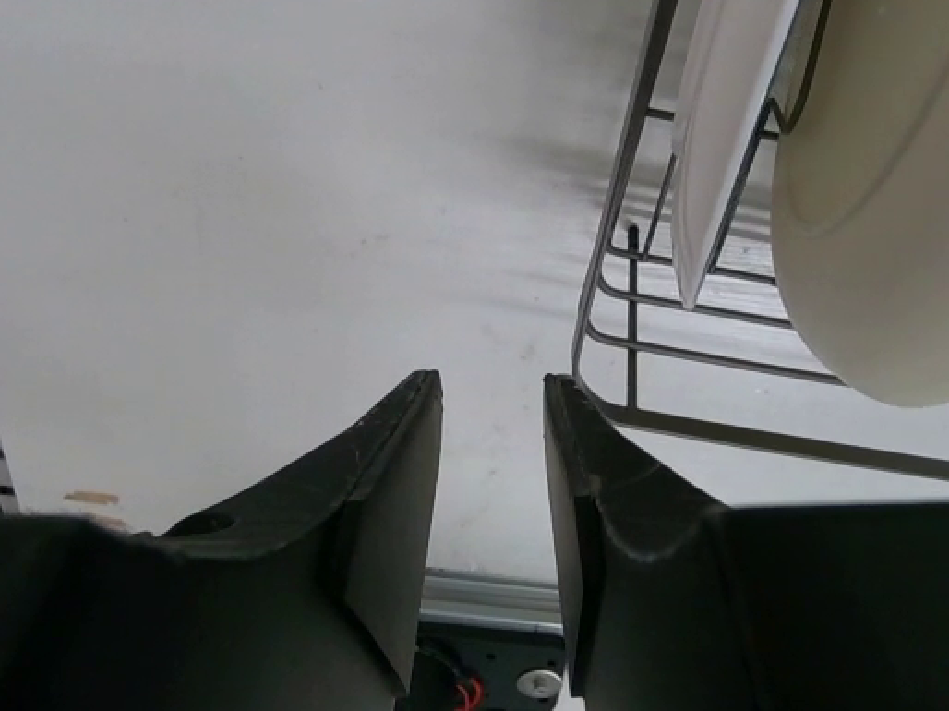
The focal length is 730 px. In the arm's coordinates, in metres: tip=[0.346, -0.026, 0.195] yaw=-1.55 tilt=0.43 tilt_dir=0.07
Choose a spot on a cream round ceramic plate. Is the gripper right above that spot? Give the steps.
Cream round ceramic plate: at (938, 205)
Going straight down, the gripper lands at: (511, 158)
Offset right in the image ≈ 0.090 m
Offset up in the image ≈ 0.035 m (measured parallel to the ground, though from here the point appears below the landing spot)
Image right, in the arm's axes = (cos(yaw), sin(yaw)) = (cos(-1.55), sin(-1.55)) = (0.021, -1.000)
Image up, in the arm's axes = (-sin(yaw), cos(yaw)) = (1.000, 0.021)
Move = offset right × image right + offset up × image up = 0.090 × (0.021, -1.000) + 0.035 × (1.000, 0.021) = (0.037, -0.089) m
Goal = tip + move = (0.346, -0.026) + (0.037, -0.089) = (0.383, -0.115) m
Distance to move = √(0.037² + (-0.089)²) = 0.096 m
Lined up (within 0.02 m)? 0.096 ≥ 0.02, so no
